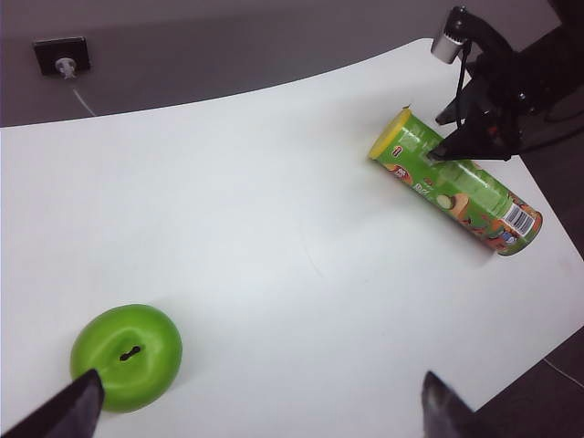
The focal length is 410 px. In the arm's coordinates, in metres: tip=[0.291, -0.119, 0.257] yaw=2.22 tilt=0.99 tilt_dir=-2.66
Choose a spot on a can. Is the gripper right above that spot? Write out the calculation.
Can: pixel (457, 186)
Going straight down, the gripper lands at: (192, 414)
Gap right in the image ≈ 0.259 m
Gap up in the image ≈ 0.243 m
Image right, in the arm's axes = (cos(yaw), sin(yaw)) = (cos(2.22), sin(2.22)) = (-0.605, 0.797)
Image up, in the arm's axes = (-sin(yaw), cos(yaw)) = (-0.797, -0.605)
Move = gap right · image right + gap up · image up = 0.259 · (-0.605, 0.797) + 0.243 · (-0.797, -0.605) = (-0.350, 0.059) m
New position = tip + move = (0.291, -0.119) + (-0.350, 0.059) = (-0.059, -0.060) m
Distance to move = √((-0.350)² + 0.059²) = 0.355 m
Lined up (within 0.02 m)? 0.355 ≥ 0.02, so no
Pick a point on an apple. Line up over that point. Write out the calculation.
Apple: pixel (130, 344)
Going straight down, the gripper lands at: (192, 414)
Gap right in the image ≈ -0.055 m
Gap up in the image ≈ 0.044 m
Image right, in the arm's axes = (cos(yaw), sin(yaw)) = (cos(2.22), sin(2.22)) = (-0.605, 0.797)
Image up, in the arm's axes = (-sin(yaw), cos(yaw)) = (-0.797, -0.605)
Move = gap right · image right + gap up · image up = -0.055 · (-0.605, 0.797) + 0.044 · (-0.797, -0.605) = (-0.002, -0.070) m
New position = tip + move = (0.291, -0.119) + (-0.002, -0.070) = (0.289, -0.189) m
Distance to move = √((-0.002)² + (-0.070)²) = 0.070 m
Lined up before moving (within 0.02 m)? 0.070 ≥ 0.02, so no
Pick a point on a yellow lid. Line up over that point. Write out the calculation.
Yellow lid: pixel (394, 127)
Going straight down, the gripper lands at: (192, 414)
Gap right in the image ≈ 0.180 m
Gap up in the image ≈ 0.299 m
Image right, in the arm's axes = (cos(yaw), sin(yaw)) = (cos(2.22), sin(2.22)) = (-0.605, 0.797)
Image up, in the arm's axes = (-sin(yaw), cos(yaw)) = (-0.797, -0.605)
Move = gap right · image right + gap up · image up = 0.180 · (-0.605, 0.797) + 0.299 · (-0.797, -0.605) = (-0.347, -0.037) m
New position = tip + move = (0.291, -0.119) + (-0.347, -0.037) = (-0.056, -0.156) m
Distance to move = √((-0.347)² + (-0.037)²) = 0.349 m
Lined up before moving (within 0.02 m)? 0.349 ≥ 0.02, so no
